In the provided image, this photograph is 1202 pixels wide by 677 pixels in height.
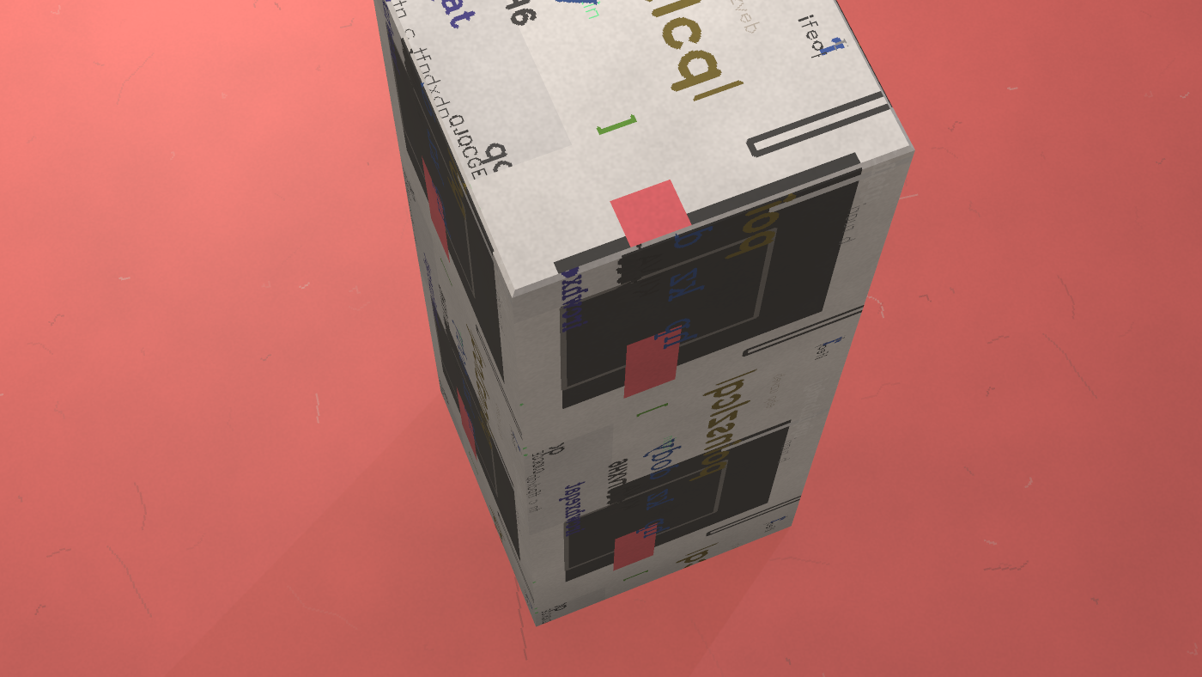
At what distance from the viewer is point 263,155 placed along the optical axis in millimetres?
551

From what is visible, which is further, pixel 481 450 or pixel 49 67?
pixel 49 67

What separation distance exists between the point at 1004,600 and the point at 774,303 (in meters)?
0.174

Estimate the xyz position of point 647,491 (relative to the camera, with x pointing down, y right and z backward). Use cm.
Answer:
(3.3, 1.0, -43.6)

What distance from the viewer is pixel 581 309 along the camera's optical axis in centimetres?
32.9

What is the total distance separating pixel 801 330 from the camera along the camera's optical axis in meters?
0.381

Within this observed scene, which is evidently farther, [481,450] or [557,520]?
[481,450]

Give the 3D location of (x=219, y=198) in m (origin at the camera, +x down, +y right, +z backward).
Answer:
(-0.038, -0.103, -0.546)

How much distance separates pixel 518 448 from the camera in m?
0.387

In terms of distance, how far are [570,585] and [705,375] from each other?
112 mm

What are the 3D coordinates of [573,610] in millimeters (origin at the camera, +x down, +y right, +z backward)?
(67, -7, -501)

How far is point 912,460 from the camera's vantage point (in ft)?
1.705

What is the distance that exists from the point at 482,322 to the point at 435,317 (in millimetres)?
92

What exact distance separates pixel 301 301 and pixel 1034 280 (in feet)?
0.636

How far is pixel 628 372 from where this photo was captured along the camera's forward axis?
1.196 feet

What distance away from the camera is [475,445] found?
0.481 metres

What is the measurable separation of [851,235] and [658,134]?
4.4cm

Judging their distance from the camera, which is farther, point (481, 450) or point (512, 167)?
point (481, 450)

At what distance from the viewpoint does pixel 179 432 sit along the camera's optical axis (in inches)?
20.48

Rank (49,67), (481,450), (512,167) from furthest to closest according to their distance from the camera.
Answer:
(49,67) > (481,450) > (512,167)

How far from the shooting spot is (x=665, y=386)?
1.244 ft

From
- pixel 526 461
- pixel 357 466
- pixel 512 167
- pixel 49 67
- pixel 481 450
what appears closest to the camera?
pixel 512 167

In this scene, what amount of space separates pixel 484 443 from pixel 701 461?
0.173ft
